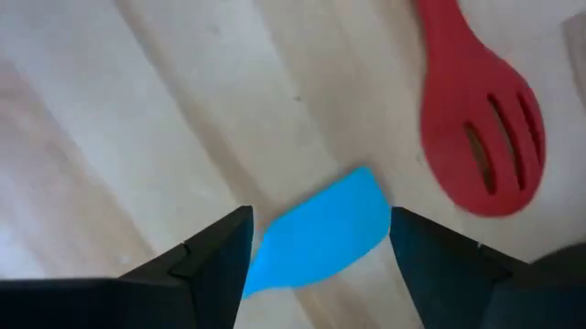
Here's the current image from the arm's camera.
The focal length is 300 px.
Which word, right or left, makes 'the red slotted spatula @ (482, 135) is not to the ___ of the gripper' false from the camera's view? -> Right.
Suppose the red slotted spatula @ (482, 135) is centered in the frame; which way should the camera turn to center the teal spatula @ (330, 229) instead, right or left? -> Left.
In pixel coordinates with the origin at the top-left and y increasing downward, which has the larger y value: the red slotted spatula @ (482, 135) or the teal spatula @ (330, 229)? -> The teal spatula.
